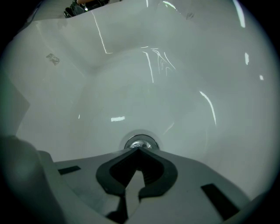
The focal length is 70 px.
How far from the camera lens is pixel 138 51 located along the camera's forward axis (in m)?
0.334
